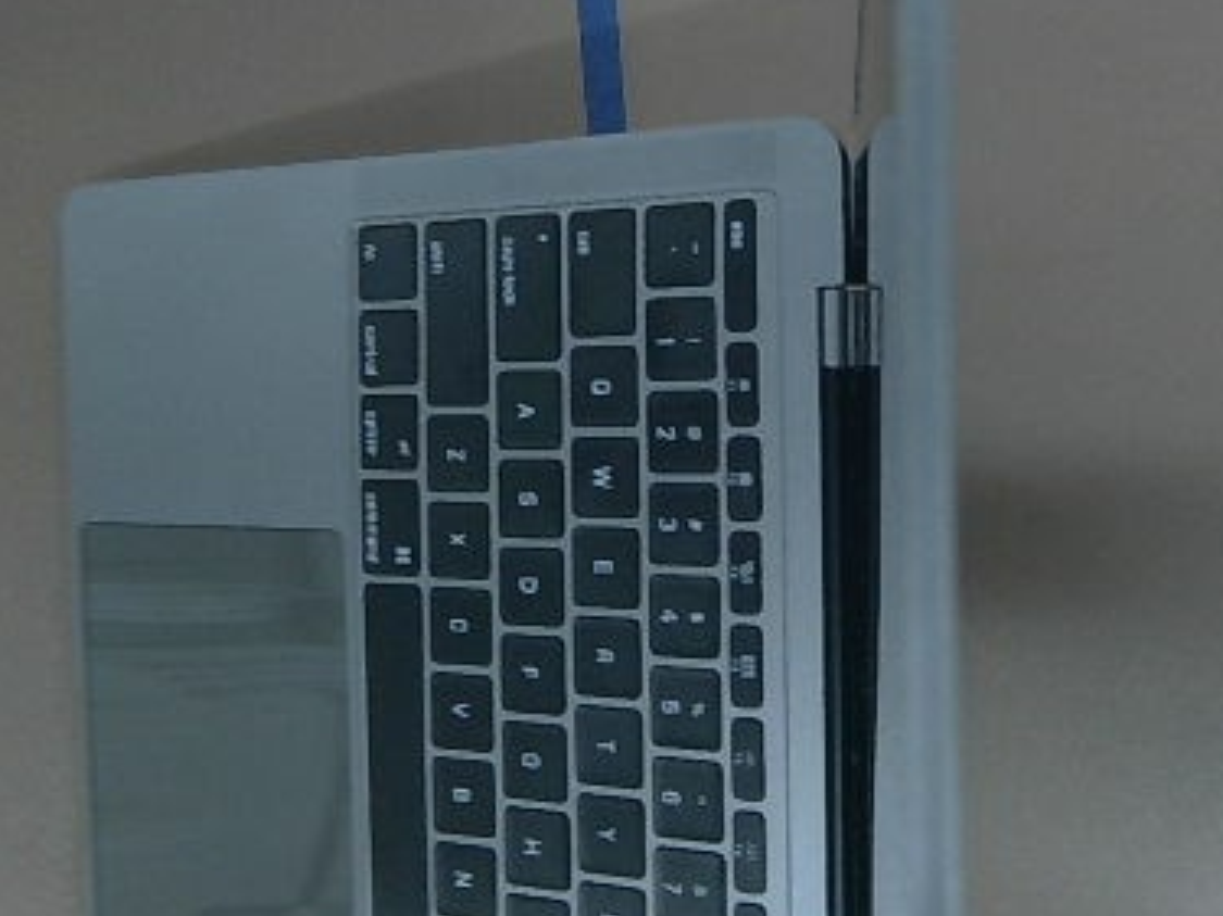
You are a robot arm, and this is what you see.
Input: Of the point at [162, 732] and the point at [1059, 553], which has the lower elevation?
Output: point at [1059, 553]
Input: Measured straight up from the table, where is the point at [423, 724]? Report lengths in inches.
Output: 2.6
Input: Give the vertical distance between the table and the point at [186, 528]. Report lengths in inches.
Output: 0.9
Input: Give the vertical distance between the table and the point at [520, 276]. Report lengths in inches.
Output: 2.9
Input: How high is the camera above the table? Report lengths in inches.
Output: 15.7
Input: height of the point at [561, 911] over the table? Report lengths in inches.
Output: 3.4
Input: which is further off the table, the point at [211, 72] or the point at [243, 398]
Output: point at [243, 398]
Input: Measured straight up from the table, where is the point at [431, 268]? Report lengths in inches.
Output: 2.3
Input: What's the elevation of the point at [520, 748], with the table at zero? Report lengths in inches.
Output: 3.1
